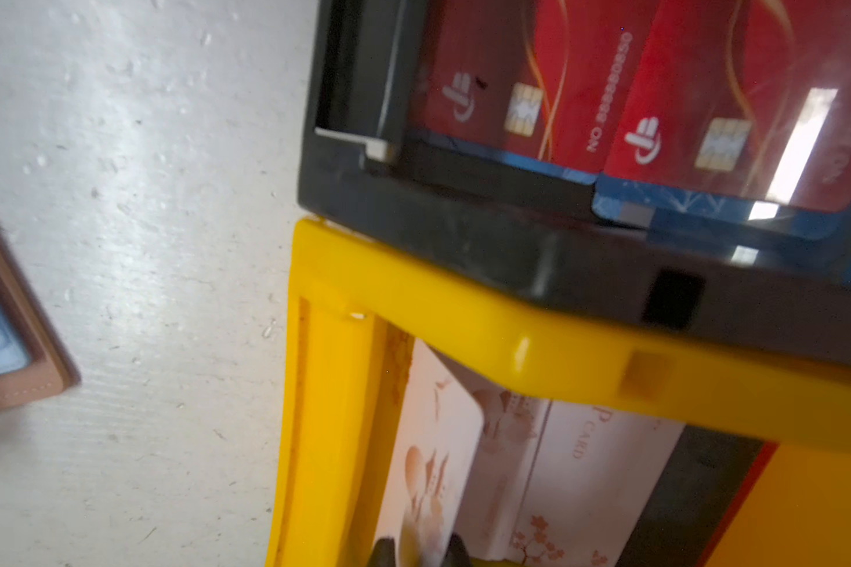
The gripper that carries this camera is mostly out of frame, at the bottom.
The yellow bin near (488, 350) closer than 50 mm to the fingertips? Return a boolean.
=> false
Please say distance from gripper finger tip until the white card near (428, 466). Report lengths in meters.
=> 0.028 m
